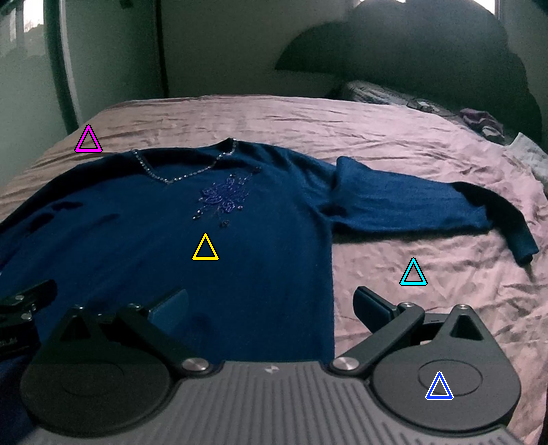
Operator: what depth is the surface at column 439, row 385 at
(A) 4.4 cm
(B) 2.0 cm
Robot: A
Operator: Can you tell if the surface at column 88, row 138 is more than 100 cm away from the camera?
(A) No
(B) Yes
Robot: A
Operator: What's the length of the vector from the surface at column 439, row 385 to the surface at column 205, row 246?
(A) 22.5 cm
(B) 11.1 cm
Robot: A
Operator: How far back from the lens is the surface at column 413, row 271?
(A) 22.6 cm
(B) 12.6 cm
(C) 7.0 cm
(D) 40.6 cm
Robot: A
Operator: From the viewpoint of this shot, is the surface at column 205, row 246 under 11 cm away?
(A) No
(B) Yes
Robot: A
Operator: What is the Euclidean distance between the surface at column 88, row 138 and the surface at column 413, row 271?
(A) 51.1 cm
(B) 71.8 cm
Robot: B
